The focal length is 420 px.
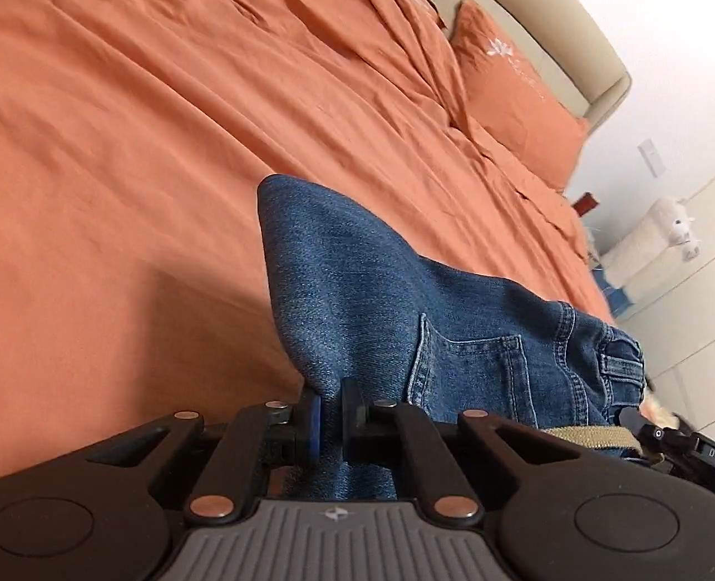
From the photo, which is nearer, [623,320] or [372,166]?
[372,166]

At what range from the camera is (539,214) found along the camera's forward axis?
3.419 ft

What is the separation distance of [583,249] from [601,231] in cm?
110.6

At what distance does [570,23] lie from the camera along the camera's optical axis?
107.3cm

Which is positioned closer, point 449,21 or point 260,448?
point 260,448

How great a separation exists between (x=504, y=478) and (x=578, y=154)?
152.7 cm

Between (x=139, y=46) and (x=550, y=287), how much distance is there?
31.24 inches

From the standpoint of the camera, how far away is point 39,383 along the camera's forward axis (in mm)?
179

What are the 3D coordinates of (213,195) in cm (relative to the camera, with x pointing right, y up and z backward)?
(-12.6, 8.3, -33.7)

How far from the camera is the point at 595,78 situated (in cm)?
125.1

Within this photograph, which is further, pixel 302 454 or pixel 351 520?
pixel 302 454

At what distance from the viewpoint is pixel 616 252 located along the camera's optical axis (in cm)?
173.1

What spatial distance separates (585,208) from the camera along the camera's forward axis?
167.8 cm

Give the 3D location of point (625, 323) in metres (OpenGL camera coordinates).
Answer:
(1.664, -0.203, -2.153)

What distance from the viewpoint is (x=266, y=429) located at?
3.62 inches

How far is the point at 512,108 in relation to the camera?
1053mm

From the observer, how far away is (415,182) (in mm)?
617

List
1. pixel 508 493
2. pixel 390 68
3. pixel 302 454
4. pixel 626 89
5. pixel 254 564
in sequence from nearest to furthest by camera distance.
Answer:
pixel 254 564 → pixel 508 493 → pixel 302 454 → pixel 390 68 → pixel 626 89

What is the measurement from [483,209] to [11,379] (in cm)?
75.3

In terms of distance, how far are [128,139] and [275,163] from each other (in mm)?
158

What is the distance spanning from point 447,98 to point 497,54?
317 millimetres

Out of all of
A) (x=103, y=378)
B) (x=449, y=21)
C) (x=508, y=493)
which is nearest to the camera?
(x=508, y=493)

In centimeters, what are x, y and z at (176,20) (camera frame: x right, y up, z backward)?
(-24.7, 37.8, -44.2)
